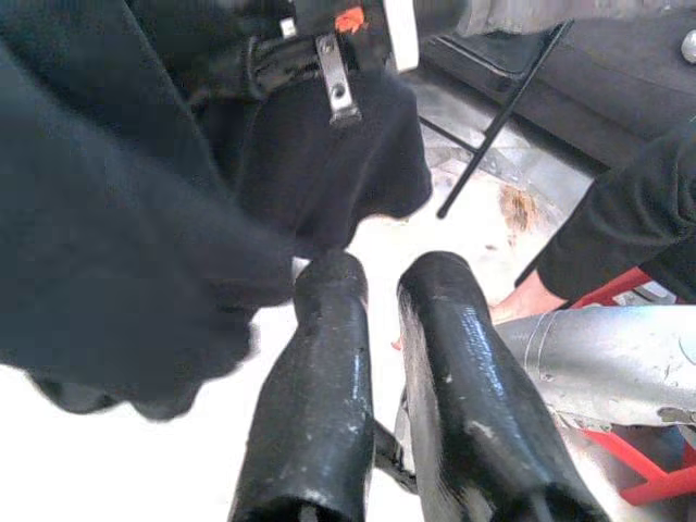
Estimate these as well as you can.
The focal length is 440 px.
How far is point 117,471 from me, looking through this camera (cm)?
68.9 cm.
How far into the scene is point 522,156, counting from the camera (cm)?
127.9 cm.
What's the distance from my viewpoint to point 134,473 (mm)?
693 mm.
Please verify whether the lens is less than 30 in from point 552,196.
No.
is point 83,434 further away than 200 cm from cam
No.
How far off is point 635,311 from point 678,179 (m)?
0.255 m.
